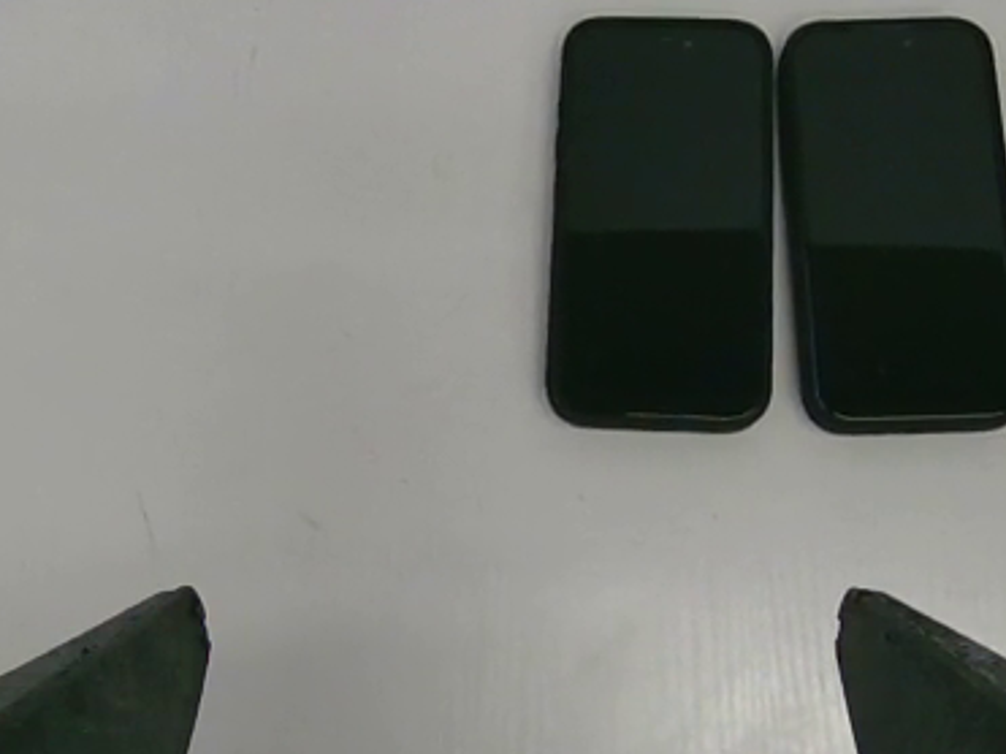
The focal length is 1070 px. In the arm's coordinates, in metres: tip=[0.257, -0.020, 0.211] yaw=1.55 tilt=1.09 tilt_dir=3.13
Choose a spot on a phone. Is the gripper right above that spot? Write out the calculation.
Phone: pixel (662, 231)
Spot straight below the gripper: (540, 671)
Error right in the image: about 0.044 m
Error up in the image: about 0.149 m
Image right, in the arm's axes = (cos(yaw), sin(yaw)) = (cos(1.55), sin(1.55)) = (0.021, 1.000)
Image up, in the arm's axes = (-sin(yaw), cos(yaw)) = (-1.000, 0.021)
Move = error right * image right + error up * image up = 0.044 * (0.021, 1.000) + 0.149 * (-1.000, 0.021) = (-0.148, 0.047) m
Goal = tip + move = (0.257, -0.020) + (-0.148, 0.047) = (0.109, 0.027) m
Distance to move = sqrt((-0.148)^2 + 0.047^2) = 0.155 m
Lined up (within 0.02 m)? 0.155 >= 0.02, so no
